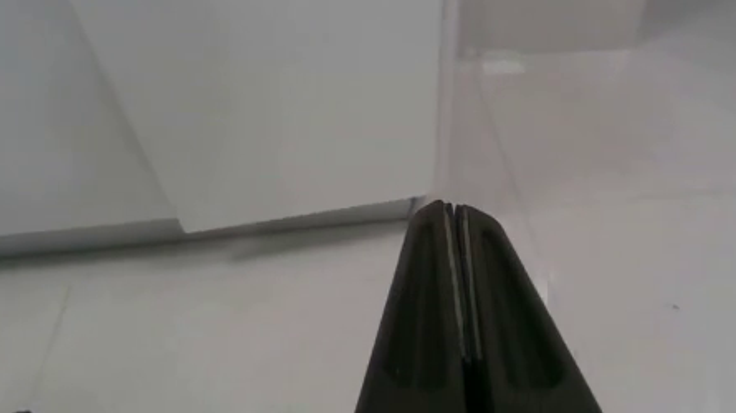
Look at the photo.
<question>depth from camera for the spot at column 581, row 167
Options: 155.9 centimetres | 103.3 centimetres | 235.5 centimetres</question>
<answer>103.3 centimetres</answer>
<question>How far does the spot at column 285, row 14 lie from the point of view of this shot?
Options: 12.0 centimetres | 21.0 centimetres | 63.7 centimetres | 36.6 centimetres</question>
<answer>63.7 centimetres</answer>
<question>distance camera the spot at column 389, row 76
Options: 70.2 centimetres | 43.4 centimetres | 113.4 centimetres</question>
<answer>70.2 centimetres</answer>
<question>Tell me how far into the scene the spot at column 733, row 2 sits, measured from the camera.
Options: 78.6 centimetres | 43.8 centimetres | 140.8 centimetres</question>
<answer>140.8 centimetres</answer>
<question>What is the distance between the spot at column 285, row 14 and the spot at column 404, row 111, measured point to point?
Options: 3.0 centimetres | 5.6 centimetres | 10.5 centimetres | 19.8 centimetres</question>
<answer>19.8 centimetres</answer>
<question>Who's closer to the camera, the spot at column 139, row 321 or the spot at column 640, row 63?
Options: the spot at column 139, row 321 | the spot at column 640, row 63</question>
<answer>the spot at column 139, row 321</answer>
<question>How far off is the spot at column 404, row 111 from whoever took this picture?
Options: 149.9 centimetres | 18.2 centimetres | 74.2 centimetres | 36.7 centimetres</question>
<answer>74.2 centimetres</answer>
